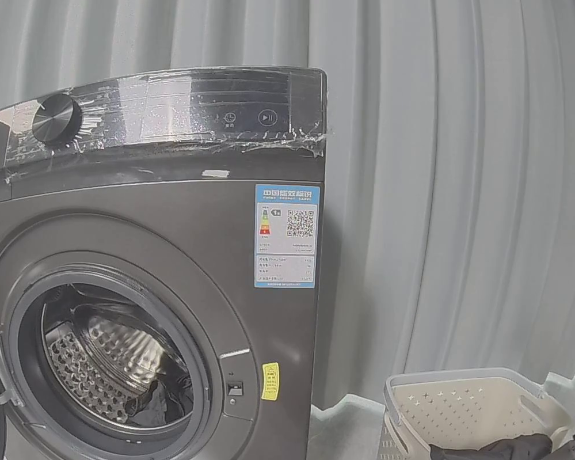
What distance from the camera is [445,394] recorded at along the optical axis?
58.4cm

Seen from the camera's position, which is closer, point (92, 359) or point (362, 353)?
point (92, 359)

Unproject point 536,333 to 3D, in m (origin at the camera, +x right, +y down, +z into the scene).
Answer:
(1.096, 0.383, 1.011)

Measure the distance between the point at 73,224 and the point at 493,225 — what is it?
1157 mm

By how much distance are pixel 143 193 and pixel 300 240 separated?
17.7 centimetres

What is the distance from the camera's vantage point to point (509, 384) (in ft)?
1.857

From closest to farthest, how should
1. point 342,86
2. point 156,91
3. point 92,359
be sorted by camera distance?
point 156,91 → point 92,359 → point 342,86

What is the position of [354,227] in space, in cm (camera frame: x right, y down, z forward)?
(19.6, -1.2, 88.4)

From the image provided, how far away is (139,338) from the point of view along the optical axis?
63.4 cm

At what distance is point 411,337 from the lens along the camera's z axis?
3.217 ft

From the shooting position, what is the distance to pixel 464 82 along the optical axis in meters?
0.873

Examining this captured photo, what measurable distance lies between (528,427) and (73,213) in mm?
952

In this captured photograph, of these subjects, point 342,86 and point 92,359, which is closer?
point 92,359

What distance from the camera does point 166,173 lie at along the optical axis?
310 mm

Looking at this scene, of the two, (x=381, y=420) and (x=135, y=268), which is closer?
(x=135, y=268)

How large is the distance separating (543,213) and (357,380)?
37.91 inches

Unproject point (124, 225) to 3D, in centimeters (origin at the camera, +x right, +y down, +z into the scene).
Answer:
(-18.4, -1.1, 31.9)

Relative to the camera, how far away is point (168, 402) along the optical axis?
1.663ft

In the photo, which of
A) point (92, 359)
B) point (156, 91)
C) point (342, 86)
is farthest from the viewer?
point (342, 86)

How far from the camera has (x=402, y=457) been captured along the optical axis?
0.413m

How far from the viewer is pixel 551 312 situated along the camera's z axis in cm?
99.1

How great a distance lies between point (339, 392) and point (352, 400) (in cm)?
8.7

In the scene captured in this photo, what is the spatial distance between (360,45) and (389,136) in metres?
0.282
